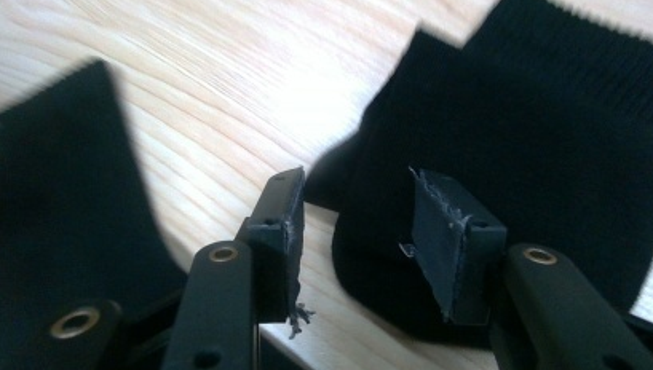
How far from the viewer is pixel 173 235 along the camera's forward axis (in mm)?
133

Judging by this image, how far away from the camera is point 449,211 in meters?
0.076

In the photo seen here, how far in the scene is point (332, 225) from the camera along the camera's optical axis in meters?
0.112

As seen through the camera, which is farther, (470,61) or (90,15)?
(90,15)

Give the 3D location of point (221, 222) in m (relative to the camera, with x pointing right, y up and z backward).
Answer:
(-0.040, -0.014, -0.132)

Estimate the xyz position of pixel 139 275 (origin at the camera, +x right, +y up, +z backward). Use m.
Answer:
(-0.061, -0.030, -0.113)

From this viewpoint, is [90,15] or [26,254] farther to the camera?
[90,15]

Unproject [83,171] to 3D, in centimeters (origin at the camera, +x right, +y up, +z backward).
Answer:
(-9.9, 0.6, -14.0)

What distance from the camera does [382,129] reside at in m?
0.103

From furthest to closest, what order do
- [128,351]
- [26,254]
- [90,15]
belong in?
[90,15], [26,254], [128,351]

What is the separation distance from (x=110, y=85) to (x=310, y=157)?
0.106 m

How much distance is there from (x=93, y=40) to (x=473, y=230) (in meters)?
0.199

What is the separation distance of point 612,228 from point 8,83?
0.256 meters

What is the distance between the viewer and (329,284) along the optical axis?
0.118 meters

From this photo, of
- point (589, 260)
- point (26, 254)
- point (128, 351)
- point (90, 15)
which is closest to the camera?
point (128, 351)

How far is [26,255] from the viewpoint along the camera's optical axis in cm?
12.7

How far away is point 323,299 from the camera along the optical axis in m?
0.118

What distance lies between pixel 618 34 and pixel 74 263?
21.9 cm

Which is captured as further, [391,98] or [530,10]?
[530,10]

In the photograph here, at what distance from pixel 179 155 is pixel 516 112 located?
0.408ft

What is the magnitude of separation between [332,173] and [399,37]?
0.078m

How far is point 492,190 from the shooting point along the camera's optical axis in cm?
9.5

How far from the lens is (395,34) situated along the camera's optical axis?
0.150 metres
